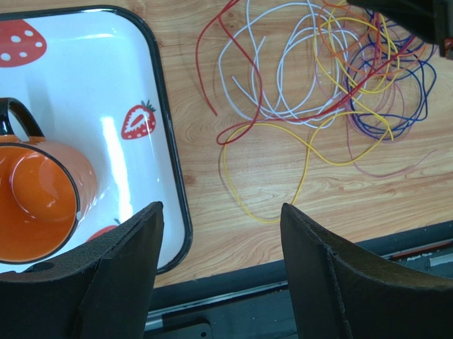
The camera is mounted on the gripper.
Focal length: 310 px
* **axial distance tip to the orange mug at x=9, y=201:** 7.4 centimetres
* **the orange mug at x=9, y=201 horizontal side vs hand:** Left
